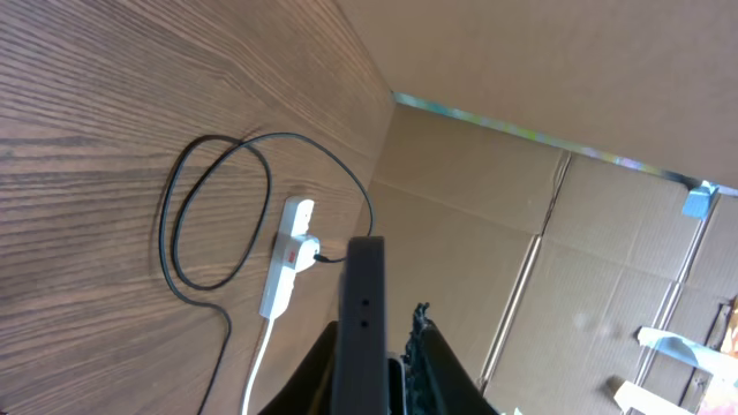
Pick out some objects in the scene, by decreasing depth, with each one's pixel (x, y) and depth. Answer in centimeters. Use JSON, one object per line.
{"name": "cardboard box", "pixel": [460, 205], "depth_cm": 92.6}
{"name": "cardboard box", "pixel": [616, 239], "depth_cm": 84.1}
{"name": "white plug", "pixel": [294, 249], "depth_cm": 56.7}
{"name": "cardboard box", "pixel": [652, 82], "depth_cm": 46.3}

